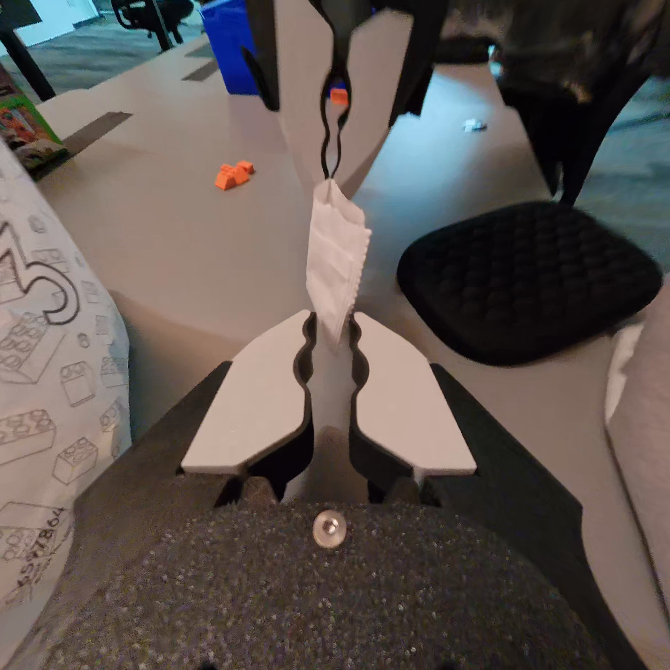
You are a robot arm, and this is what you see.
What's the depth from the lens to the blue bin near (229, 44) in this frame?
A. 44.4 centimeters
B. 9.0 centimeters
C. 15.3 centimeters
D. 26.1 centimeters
A

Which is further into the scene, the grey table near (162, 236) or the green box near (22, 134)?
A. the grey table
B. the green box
B

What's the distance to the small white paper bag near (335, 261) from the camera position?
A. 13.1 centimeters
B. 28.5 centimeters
A

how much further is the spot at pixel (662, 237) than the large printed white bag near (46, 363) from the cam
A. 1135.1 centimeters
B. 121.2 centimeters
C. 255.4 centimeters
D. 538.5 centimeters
B

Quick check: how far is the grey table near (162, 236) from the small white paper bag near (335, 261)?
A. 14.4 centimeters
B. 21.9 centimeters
B

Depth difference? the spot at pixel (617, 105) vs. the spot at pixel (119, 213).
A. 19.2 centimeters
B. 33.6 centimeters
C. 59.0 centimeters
B

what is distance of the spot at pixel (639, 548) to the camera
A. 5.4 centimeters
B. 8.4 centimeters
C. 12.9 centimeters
C

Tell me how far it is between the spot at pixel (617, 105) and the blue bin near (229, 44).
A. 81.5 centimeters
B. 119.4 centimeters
A

